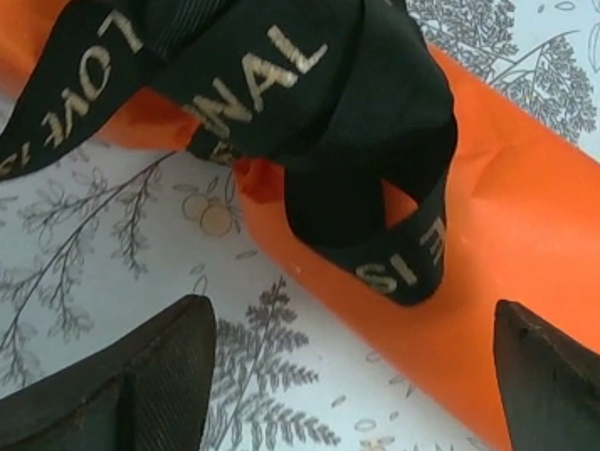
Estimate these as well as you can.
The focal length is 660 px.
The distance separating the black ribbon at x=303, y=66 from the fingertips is 5.7 centimetres.
